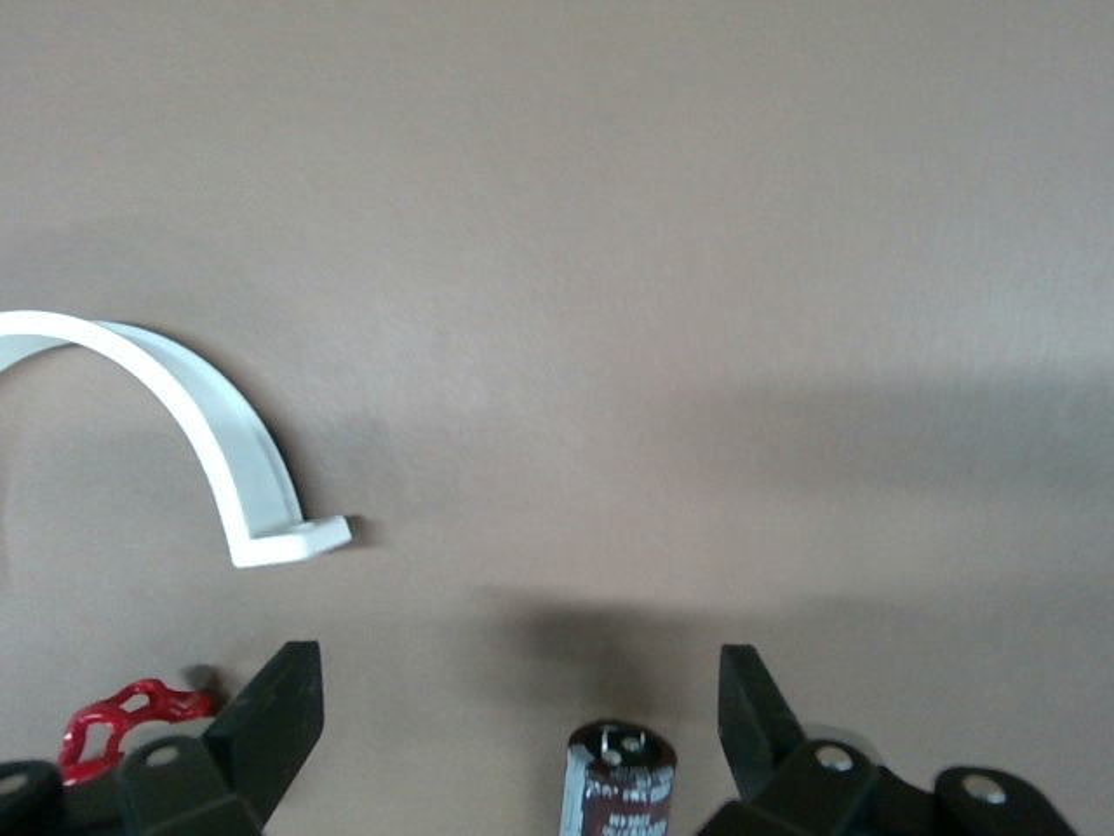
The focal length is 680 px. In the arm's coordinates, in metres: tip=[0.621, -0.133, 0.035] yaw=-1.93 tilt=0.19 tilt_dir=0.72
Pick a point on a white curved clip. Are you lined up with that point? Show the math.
White curved clip: at (194, 420)
Going straight down, the gripper lands at: (550, 631)
Error right in the picture ≈ -0.100 m
Error up in the picture ≈ 0.066 m
Picture right, in the arm's axes = (cos(yaw), sin(yaw)) = (cos(-1.93), sin(-1.93)) = (-0.352, -0.936)
Picture up, in the arm's axes = (-sin(yaw), cos(yaw)) = (0.936, -0.352)
Move = error right × picture right + error up × picture up = -0.100 × (-0.352, -0.936) + 0.066 × (0.936, -0.352) = (0.097, 0.070) m
New position = tip + move = (0.621, -0.133) + (0.097, 0.070) = (0.718, -0.063) m
Distance to move = √(0.097² + 0.070²) = 0.120 m
Lined up (within 0.02 m)? 0.120 ≥ 0.02, so no
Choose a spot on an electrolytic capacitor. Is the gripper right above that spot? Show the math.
Electrolytic capacitor: at (620, 784)
Going straight down, the gripper lands at: (550, 631)
Error right in the picture ≈ 0.023 m
Error up in the picture ≈ -0.030 m
Picture right, in the arm's axes = (cos(yaw), sin(yaw)) = (cos(-1.93), sin(-1.93)) = (-0.352, -0.936)
Picture up, in the arm's axes = (-sin(yaw), cos(yaw)) = (0.936, -0.352)
Move = error right × picture right + error up × picture up = 0.023 × (-0.352, -0.936) + (-0.030) × (0.936, -0.352) = (-0.036, -0.011) m
New position = tip + move = (0.621, -0.133) + (-0.036, -0.011) = (0.585, -0.144) m
Distance to move = √((-0.036)² + (-0.011)²) = 0.038 m
Lined up (within 0.02 m)? 0.038 ≥ 0.02, so no
